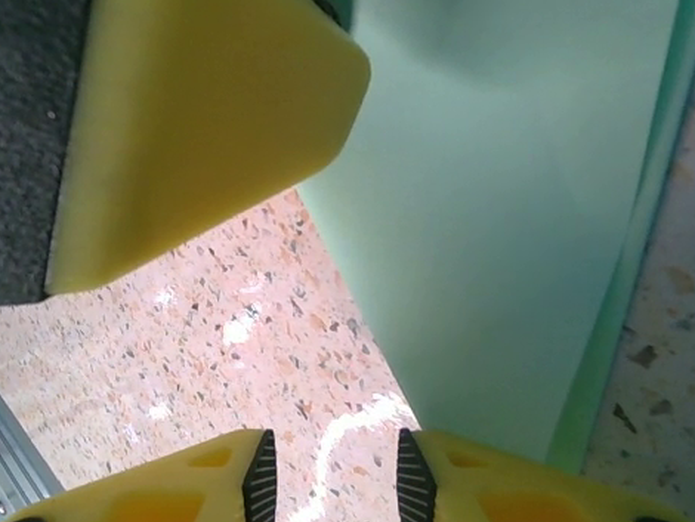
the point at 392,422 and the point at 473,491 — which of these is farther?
the point at 392,422

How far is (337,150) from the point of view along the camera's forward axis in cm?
7.4

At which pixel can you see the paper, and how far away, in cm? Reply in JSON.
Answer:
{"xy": [519, 178], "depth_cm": 8.0}

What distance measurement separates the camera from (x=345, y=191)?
0.101 metres

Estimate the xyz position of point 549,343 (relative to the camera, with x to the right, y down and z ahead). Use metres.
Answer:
(0.029, 0.012, 0.084)

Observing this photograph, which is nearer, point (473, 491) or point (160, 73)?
point (160, 73)

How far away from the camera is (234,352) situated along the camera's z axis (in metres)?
0.141

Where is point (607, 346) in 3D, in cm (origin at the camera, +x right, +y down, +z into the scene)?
(3.5, 1.1, 7.9)

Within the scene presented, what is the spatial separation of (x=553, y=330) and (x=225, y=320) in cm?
8.1

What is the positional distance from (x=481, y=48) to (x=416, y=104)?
0.013 metres

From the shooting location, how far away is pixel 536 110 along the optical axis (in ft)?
0.247

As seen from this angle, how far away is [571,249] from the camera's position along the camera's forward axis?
78 millimetres

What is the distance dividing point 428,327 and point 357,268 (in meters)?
0.017

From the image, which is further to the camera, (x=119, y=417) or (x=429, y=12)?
(x=119, y=417)

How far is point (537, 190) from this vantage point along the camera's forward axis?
0.258 feet

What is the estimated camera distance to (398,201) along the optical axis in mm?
94

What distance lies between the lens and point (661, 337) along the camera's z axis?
0.074 meters

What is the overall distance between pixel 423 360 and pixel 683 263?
4.5 centimetres
